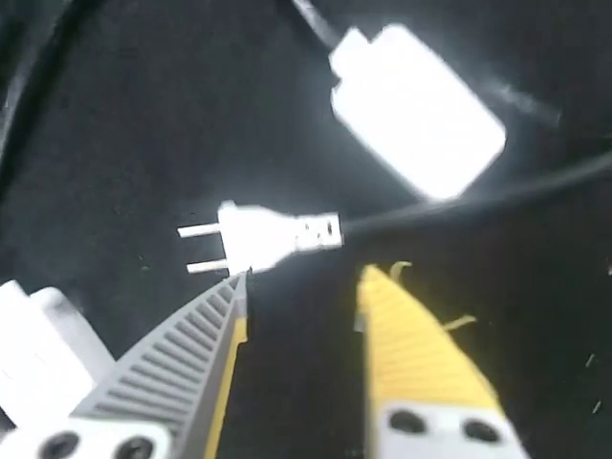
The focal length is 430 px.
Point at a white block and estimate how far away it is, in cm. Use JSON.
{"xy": [416, 110], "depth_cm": 13.8}
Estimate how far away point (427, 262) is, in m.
0.154
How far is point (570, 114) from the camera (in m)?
0.146
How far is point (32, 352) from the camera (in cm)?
14.3
